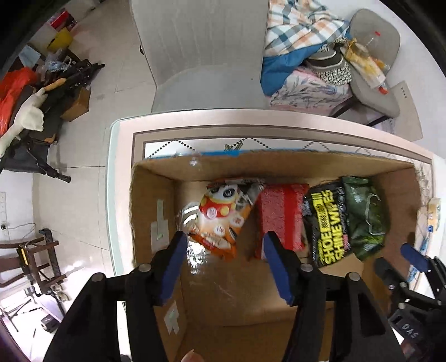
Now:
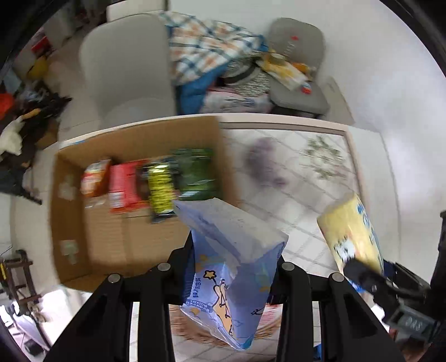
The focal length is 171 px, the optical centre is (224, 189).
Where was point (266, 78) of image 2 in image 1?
[348, 68]
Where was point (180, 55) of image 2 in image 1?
[271, 23]
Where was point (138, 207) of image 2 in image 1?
hidden
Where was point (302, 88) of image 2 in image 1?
[380, 87]
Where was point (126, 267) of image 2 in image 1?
[253, 318]
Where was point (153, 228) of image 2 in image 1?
hidden
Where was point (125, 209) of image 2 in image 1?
hidden
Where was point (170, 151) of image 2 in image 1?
[339, 176]
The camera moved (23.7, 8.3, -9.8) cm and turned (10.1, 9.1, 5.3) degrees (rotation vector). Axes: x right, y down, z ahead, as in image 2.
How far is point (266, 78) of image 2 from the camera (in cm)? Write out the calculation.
Same point in image 1: (348, 68)
Lens distortion: too large to triangulate
Depth by eye: about 80.4 cm
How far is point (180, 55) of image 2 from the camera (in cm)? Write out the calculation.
Same point in image 1: (271, 23)
Lens distortion: too large to triangulate
Depth by eye: about 57.7 cm
